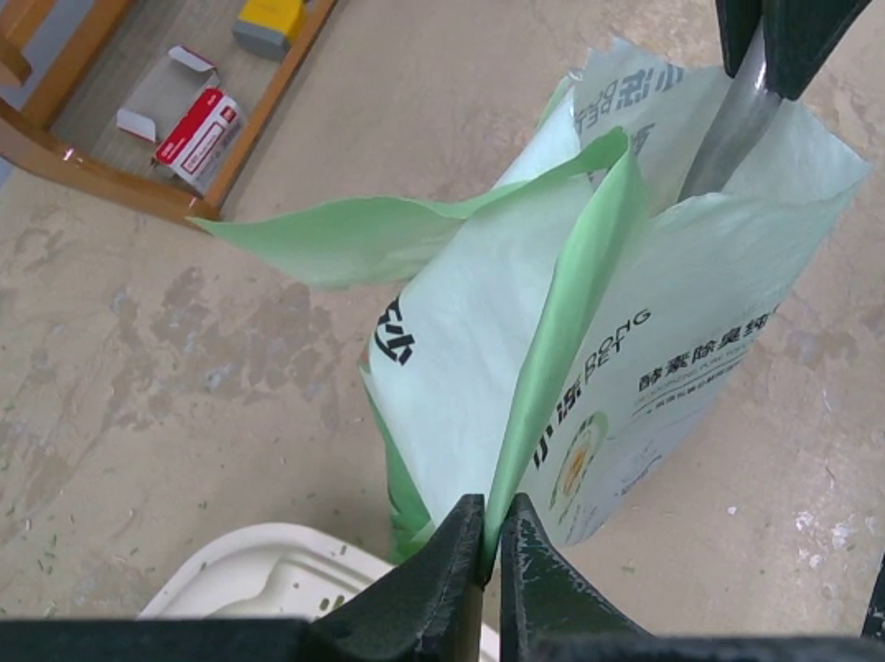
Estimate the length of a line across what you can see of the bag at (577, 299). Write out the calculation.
Physical span ≈ 18.7 cm
Edge pixels: (369, 391), (862, 176)
Apparent span = √((862 − 369)² + (391 − 176)²) = 538 px
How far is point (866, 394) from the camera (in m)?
0.429
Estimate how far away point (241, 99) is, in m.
0.504
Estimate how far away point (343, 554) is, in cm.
33.8
